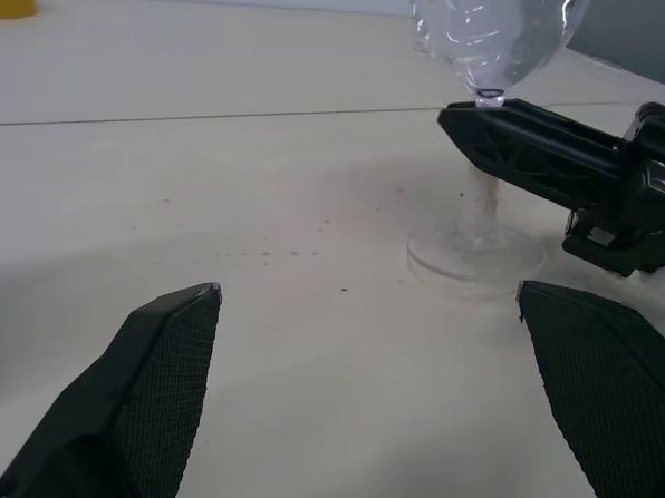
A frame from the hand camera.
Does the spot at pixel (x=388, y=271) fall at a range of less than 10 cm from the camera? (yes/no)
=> no
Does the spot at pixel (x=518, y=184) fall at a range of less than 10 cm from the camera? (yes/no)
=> no
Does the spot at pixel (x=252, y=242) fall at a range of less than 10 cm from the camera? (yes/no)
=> no
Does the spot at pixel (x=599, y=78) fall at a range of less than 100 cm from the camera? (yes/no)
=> yes
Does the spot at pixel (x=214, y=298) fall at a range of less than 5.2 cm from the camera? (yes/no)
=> no
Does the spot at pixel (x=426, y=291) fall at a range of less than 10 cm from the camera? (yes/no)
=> no
